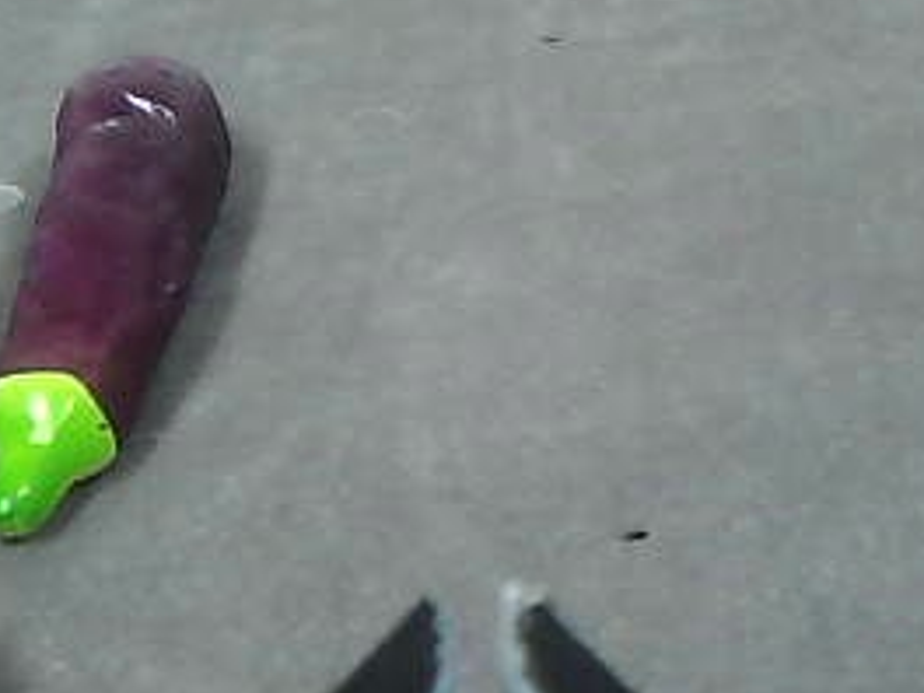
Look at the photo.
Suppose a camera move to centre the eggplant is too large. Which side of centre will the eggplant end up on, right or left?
right
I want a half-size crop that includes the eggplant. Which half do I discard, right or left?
right
